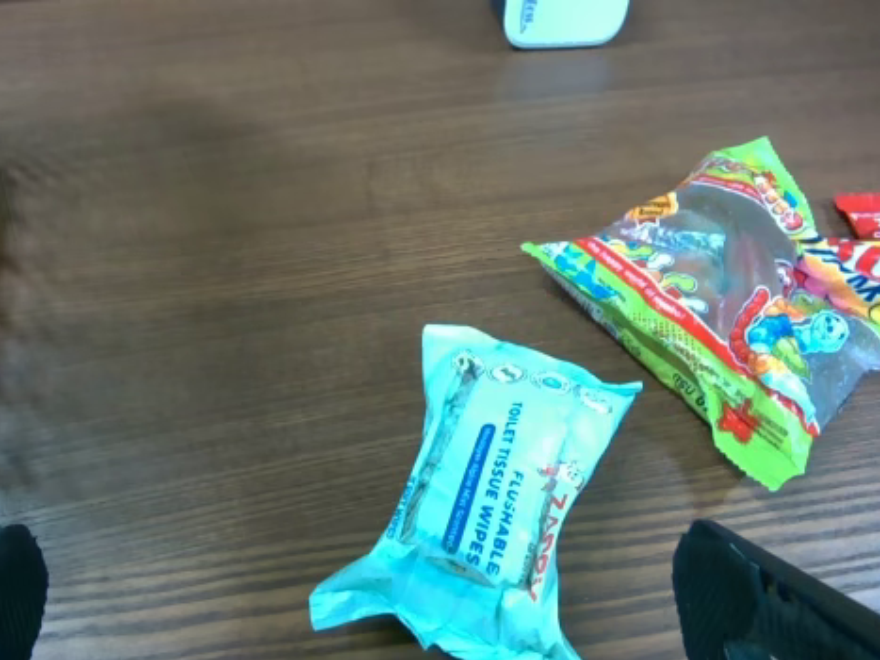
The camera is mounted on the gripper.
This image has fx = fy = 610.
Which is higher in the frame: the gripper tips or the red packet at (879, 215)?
the red packet at (879, 215)

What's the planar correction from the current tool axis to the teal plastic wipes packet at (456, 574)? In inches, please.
1.1 to the right, 2.5 down

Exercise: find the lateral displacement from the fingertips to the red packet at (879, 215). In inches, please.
10.6 to the right

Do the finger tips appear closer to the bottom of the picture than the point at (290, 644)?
no

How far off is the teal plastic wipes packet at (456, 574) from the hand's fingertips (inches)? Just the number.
3.4

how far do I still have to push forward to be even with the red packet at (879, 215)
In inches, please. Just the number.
9.6

